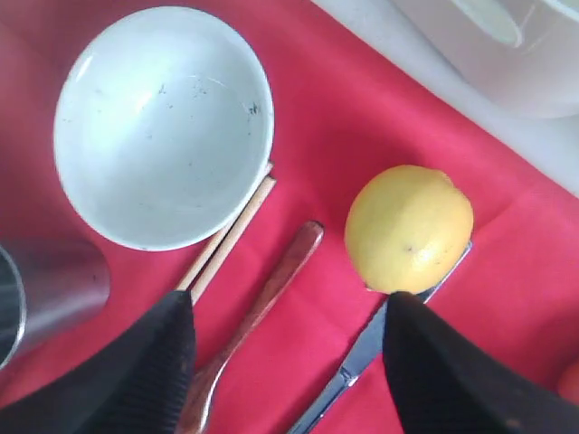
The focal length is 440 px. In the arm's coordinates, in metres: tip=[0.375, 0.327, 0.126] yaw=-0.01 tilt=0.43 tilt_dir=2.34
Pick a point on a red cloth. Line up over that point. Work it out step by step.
Red cloth: pixel (353, 117)
Where the gripper would land: (351, 257)
Error right in the picture ≈ -0.008 m
Error up in the picture ≈ 0.074 m
Picture right, in the arm's axes = (cos(yaw), sin(yaw)) = (cos(-0.01), sin(-0.01)) = (1.000, -0.010)
Picture up, in the arm's axes = (-sin(yaw), cos(yaw)) = (0.010, 1.000)
Move = error right × picture right + error up × picture up = -0.008 × (1.000, -0.010) + 0.074 × (0.010, 1.000) = (-0.007, 0.074) m
New position = tip + move = (0.375, 0.327) + (-0.007, 0.074) = (0.368, 0.401) m
Distance to move = √((-0.007)² + 0.074²) = 0.074 m
Lined up already (within 0.02 m)? 0.074 ≥ 0.02, so no
